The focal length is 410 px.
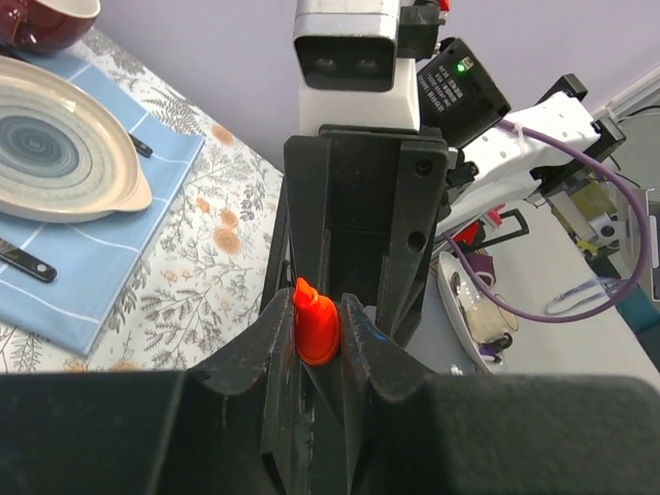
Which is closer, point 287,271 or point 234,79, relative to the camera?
point 287,271

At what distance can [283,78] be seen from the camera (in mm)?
645

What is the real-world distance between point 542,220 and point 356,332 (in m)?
3.029

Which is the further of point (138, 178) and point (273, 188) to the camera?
point (273, 188)

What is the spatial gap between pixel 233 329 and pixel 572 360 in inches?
94.77

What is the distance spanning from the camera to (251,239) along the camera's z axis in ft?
1.800

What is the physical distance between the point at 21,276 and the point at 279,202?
39.1 cm

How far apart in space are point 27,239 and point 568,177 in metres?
0.545

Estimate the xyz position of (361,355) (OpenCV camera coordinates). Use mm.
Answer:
(8, 22, 87)

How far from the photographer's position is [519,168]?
15.88 inches

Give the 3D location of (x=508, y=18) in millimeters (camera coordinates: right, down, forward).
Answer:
(270, -337, 577)

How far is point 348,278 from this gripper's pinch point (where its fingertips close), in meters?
0.073

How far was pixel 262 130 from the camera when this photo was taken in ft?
2.314

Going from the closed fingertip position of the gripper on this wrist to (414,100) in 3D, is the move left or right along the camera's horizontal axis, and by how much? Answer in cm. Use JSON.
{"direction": "right", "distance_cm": 4.6}

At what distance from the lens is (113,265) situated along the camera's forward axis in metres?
0.366

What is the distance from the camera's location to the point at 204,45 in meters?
0.613

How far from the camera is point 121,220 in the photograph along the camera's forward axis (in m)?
0.401

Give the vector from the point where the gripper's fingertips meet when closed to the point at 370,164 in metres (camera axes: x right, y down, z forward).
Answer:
(0.024, -0.059, 0.042)

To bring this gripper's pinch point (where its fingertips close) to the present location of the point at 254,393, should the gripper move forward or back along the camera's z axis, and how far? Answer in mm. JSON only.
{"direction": "back", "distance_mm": 95}

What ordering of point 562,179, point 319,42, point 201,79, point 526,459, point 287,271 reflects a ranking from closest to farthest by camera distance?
point 526,459, point 319,42, point 562,179, point 287,271, point 201,79

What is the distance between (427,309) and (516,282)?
217.2cm

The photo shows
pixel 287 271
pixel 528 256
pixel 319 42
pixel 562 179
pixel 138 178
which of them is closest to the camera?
pixel 319 42

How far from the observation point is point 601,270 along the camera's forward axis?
2.436 meters

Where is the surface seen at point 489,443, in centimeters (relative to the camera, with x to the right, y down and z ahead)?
(1.3, 1.5, 3.0)

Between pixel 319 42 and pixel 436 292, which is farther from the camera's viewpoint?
pixel 436 292

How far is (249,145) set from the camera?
722 mm

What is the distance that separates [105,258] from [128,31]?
1.377ft
